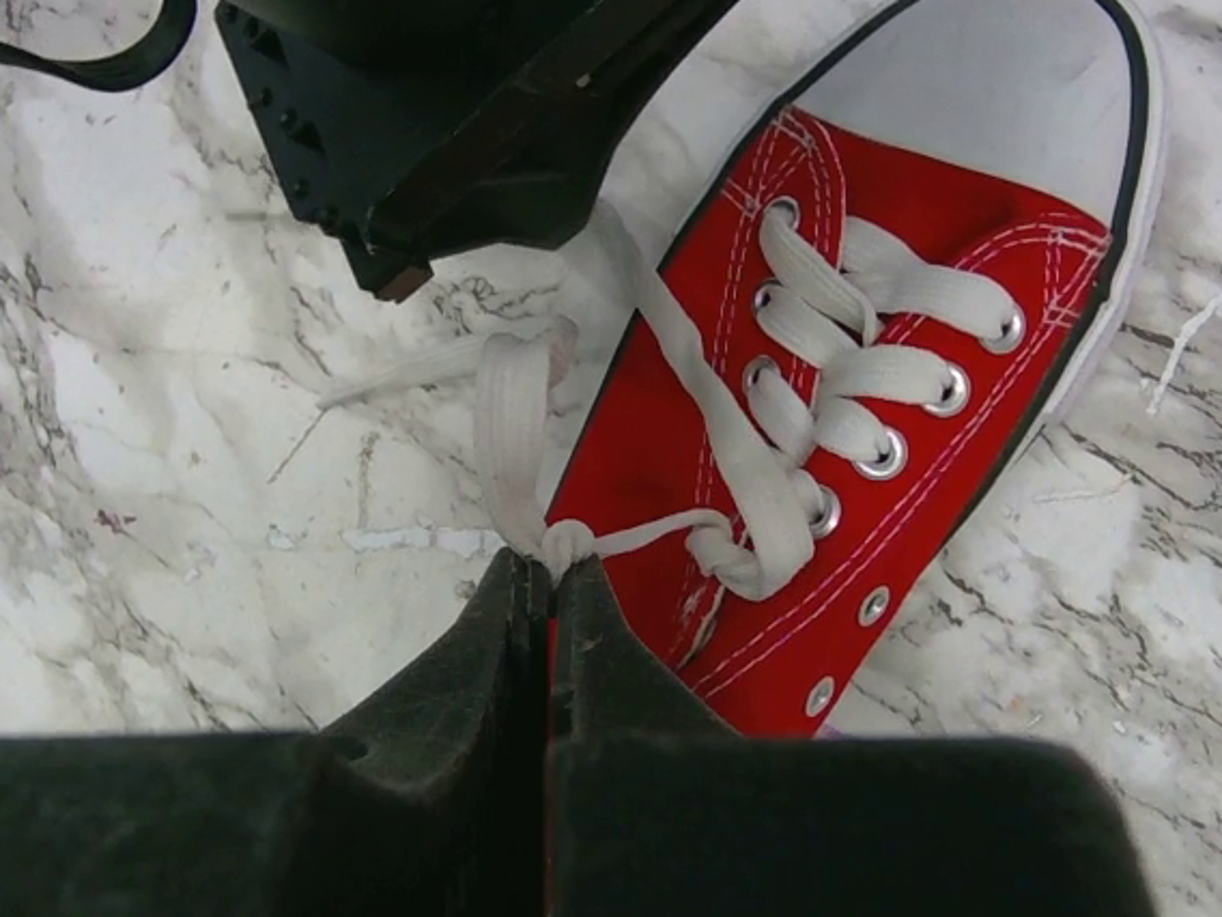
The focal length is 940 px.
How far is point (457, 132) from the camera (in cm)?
13.4
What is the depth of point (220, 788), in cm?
3.2
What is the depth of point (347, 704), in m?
0.246
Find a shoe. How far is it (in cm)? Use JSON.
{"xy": [872, 328], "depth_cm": 17.0}
